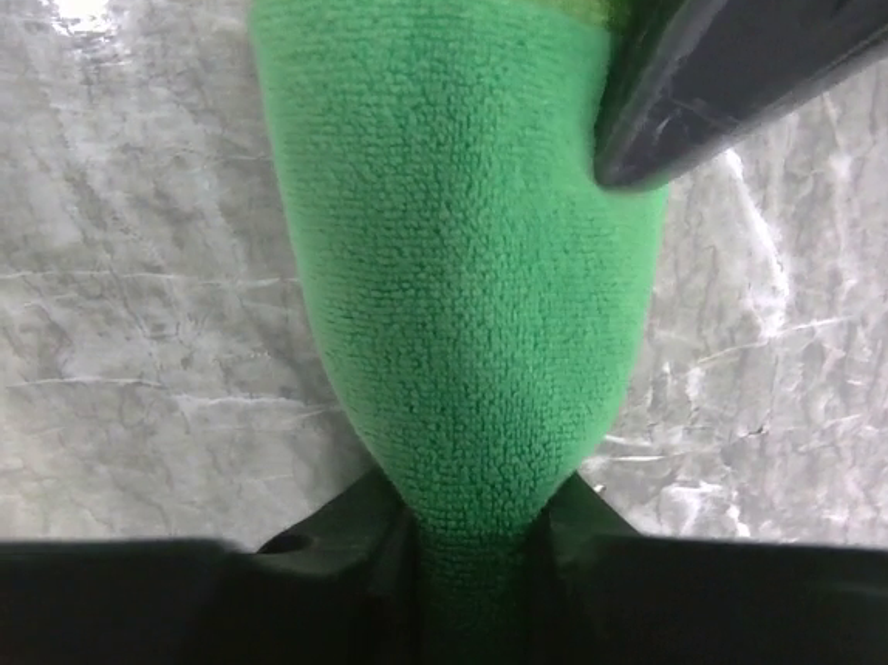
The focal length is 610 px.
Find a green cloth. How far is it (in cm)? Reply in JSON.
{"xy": [475, 279], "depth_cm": 9.2}
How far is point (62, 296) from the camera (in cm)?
11.9
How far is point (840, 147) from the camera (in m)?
0.159
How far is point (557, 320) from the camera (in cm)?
9.8
